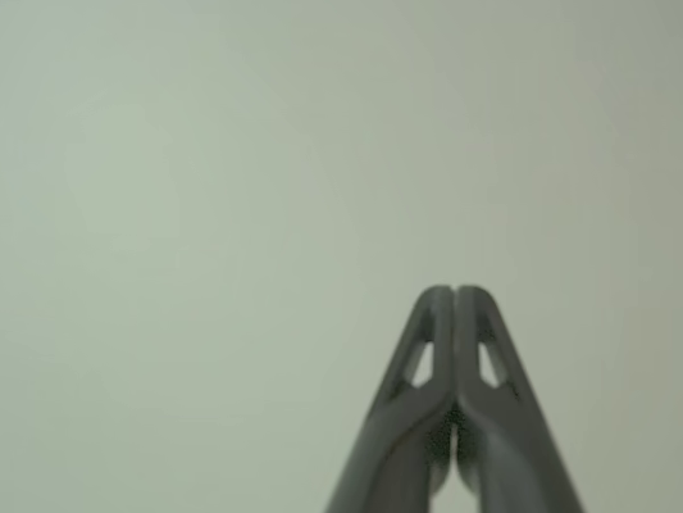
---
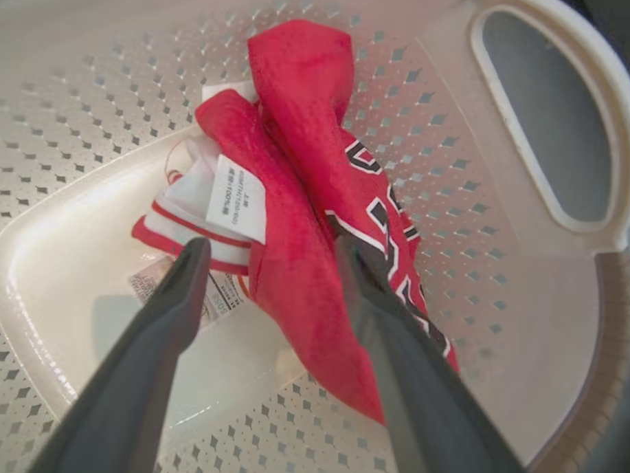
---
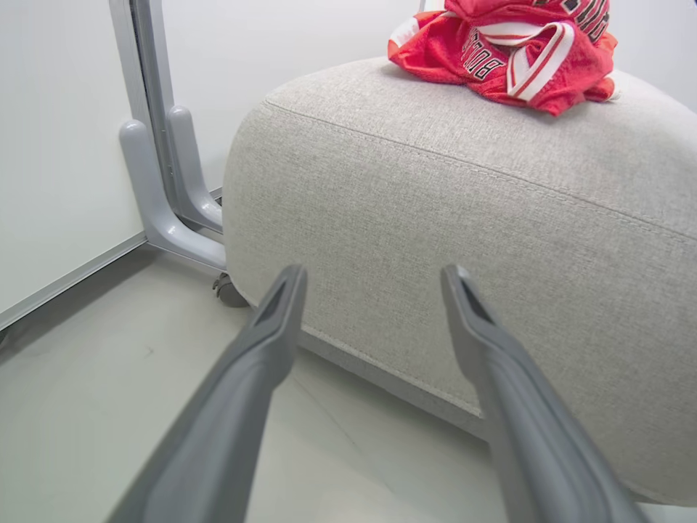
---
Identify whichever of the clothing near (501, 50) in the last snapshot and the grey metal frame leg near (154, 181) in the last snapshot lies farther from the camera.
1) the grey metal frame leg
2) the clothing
1
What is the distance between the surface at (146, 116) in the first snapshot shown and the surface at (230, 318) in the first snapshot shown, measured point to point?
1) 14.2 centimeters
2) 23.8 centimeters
2
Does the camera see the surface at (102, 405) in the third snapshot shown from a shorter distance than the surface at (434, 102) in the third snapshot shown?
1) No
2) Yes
1
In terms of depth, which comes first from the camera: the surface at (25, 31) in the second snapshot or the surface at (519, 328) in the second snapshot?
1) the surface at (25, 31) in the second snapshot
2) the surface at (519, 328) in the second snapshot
1
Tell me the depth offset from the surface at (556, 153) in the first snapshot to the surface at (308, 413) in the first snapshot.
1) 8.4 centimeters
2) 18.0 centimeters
2
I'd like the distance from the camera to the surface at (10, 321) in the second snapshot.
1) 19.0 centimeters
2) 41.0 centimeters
1
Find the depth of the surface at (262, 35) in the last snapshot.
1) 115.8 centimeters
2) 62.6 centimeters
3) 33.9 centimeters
2
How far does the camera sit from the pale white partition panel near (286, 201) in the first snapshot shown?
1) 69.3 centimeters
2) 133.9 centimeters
1
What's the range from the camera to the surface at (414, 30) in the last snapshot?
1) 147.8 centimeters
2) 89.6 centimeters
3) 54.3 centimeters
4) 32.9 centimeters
4
